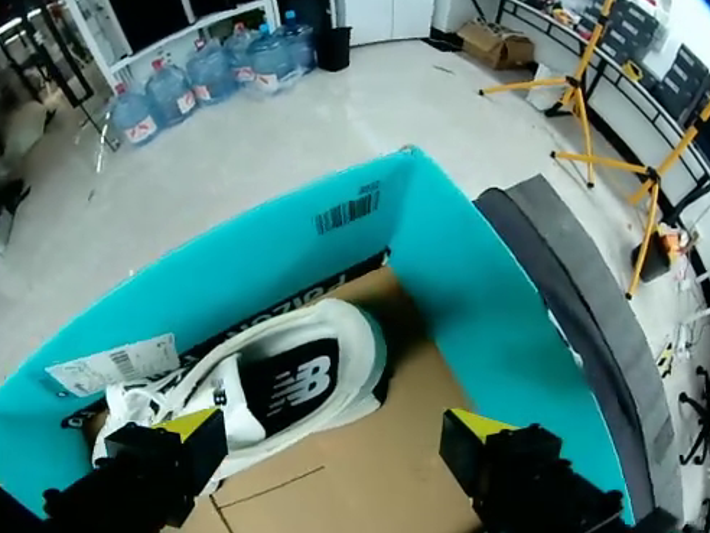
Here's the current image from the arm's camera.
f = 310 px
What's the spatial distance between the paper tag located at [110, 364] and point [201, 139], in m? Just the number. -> 1.775
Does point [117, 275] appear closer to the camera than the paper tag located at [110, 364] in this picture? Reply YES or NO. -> NO
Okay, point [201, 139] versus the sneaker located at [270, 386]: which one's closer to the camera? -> sneaker located at [270, 386]
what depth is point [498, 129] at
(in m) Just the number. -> 1.579
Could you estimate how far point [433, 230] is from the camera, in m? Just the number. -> 0.187
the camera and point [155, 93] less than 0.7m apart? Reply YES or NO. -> NO
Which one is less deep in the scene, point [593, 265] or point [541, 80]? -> point [593, 265]
